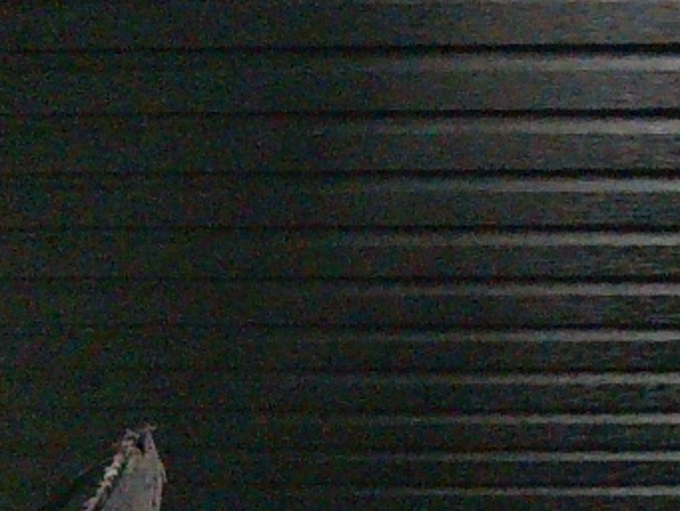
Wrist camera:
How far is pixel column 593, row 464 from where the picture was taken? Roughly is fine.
34 cm
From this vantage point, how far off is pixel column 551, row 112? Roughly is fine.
27 cm
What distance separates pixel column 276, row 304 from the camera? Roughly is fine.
32 cm
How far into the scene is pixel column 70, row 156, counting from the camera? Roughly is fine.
29 cm
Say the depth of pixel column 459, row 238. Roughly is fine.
30 cm
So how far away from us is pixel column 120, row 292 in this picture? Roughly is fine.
32 cm
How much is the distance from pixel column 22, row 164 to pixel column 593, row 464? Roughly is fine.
26 cm
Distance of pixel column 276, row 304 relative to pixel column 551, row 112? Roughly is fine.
13 cm
